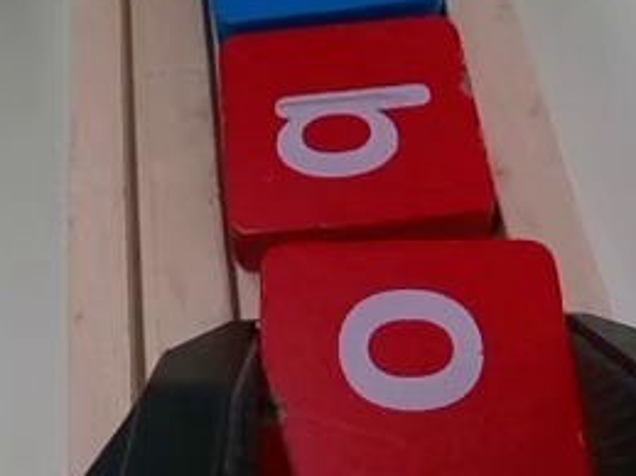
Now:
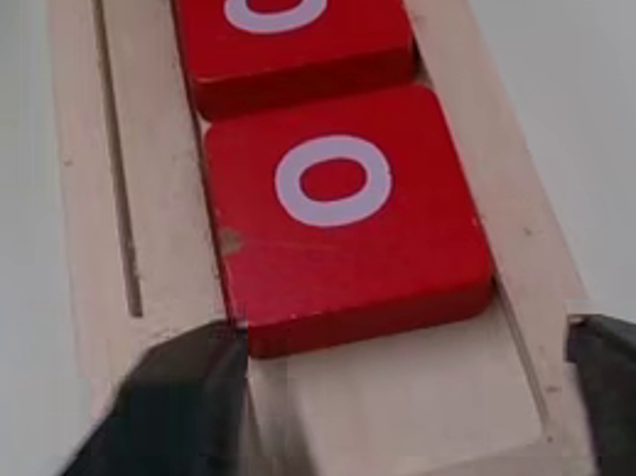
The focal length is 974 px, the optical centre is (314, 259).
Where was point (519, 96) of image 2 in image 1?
[599, 248]
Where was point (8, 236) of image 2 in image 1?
[3, 362]
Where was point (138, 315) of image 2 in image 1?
out of view
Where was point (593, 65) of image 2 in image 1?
out of view
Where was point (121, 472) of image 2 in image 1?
on the gripper
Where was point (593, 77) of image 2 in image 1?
out of view
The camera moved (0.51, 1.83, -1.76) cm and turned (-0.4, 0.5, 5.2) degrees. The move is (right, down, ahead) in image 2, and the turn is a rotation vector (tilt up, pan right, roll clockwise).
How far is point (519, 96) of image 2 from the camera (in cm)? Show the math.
Match in image 1: (599, 248)
Lens distortion: small
With the camera's turn undone = (599, 248) rotated by (0.4, -0.5, -5.2) degrees = (587, 216)
Shift in y = 216 - 96 = 120 px
Pixels from centre = 216 - 259 = -43 px
Depth = (focal length · move down - pixels from centre · move ahead) / shift = (974 · 1.83 - (-43) · (-1.76)) / 120 = (1782.42 - 75.68) / 120 = 1706.74 / 120 = 14.2 cm
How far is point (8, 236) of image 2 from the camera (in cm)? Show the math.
Match in image 1: (3, 362)
Lens distortion: small
With the camera's turn undone = (3, 362) rotated by (0.4, -0.5, -5.2) degrees = (4, 384)
Shift in y = 384 - 236 = 148 px
Pixels from centre = 384 - 259 = 125 px
Depth = (focal length · move down - pixels from centre · move ahead) / shift = (974 · 1.83 - 125 · (-1.76)) / 148 = (1782.42 - (-220)) / 148 = 2002.42 / 148 = 13.5 cm
